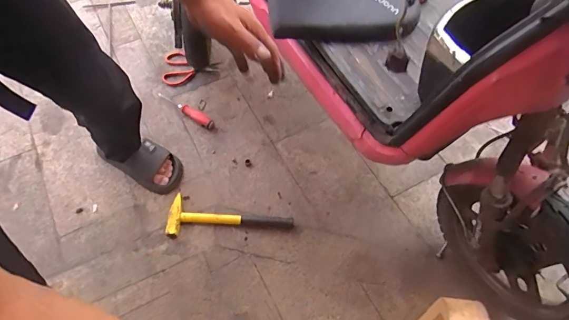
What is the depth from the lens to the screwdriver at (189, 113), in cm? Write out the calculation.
Opposite edges: (159, 92), (214, 128)
True size across the line of sight: about 19.4 cm
Apparent size = sqrt((214 - 159)^2 + (128 - 92)^2) = 66 px
Focal length: about 390 px
Depth = focal length * true size / apparent size = 390 * 19.4 / 66 = 114.6 cm
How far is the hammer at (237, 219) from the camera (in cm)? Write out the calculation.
Opposite edges: (172, 201), (292, 227)
True size across the line of sight: about 30.9 cm
Apparent size = sqrt((292 - 172)^2 + (227 - 201)^2) = 123 px
Depth = focal length * true size / apparent size = 390 * 30.9 / 123 = 98.0 cm
